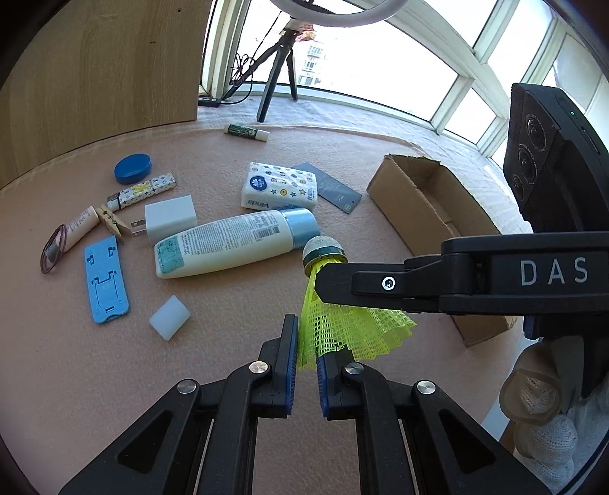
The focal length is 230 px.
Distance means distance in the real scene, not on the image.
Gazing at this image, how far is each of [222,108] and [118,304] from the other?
1.296ft

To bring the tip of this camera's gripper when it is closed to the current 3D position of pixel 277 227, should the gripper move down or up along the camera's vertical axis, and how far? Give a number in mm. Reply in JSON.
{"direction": "up", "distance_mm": 62}

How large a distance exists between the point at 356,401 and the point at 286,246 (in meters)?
0.146

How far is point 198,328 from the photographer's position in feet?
0.513

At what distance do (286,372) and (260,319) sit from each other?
0.337 ft

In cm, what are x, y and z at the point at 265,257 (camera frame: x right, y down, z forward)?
(-3.3, -0.2, 19.4)

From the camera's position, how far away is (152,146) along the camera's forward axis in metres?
0.250

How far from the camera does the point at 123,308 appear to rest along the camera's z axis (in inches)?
5.44

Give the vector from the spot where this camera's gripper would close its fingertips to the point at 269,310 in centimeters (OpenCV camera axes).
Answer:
(-2.9, 0.6, 5.1)

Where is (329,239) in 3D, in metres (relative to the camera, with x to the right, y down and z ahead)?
(0.014, -0.012, 0.142)

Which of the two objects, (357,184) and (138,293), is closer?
(138,293)

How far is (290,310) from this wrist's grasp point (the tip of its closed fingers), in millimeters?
58

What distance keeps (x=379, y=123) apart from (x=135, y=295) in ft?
2.232

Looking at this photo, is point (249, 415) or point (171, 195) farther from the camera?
point (171, 195)

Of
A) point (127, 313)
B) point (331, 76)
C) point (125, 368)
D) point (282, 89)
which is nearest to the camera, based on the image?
point (125, 368)

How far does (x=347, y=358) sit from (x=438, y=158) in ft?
2.277

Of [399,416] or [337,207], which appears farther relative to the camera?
[337,207]

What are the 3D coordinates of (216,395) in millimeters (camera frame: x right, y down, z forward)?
(-31, 47, 67)

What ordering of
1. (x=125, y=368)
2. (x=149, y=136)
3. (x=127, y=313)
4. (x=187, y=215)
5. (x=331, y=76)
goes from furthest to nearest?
(x=331, y=76) > (x=149, y=136) > (x=187, y=215) > (x=127, y=313) > (x=125, y=368)

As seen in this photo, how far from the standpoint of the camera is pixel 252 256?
18.4 centimetres

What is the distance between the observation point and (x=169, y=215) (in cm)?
17.6

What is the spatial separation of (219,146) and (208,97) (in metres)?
0.226

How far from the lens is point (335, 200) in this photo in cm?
28.0

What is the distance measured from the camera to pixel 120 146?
0.236m

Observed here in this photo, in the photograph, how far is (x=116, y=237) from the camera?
16.6 centimetres

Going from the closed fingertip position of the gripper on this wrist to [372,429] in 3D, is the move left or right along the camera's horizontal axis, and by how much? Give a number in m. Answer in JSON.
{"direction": "right", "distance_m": 0.018}

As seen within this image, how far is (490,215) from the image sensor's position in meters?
0.485
